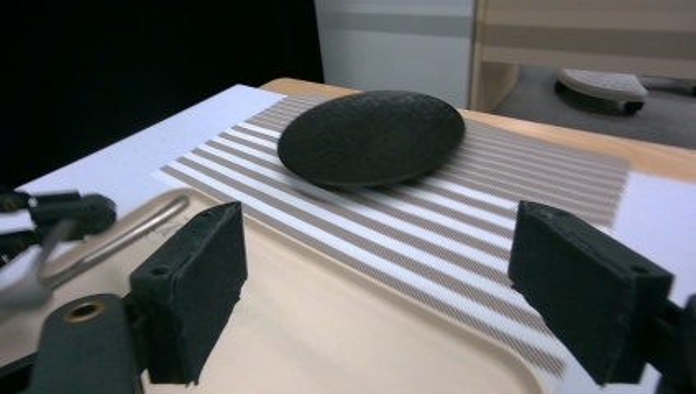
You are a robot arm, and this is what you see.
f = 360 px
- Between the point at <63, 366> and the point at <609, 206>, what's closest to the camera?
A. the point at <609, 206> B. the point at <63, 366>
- B
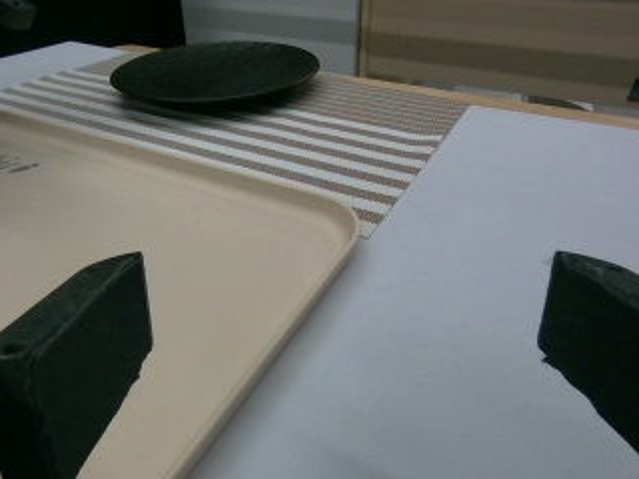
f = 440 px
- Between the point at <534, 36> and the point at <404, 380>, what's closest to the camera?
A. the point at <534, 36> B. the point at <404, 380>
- B
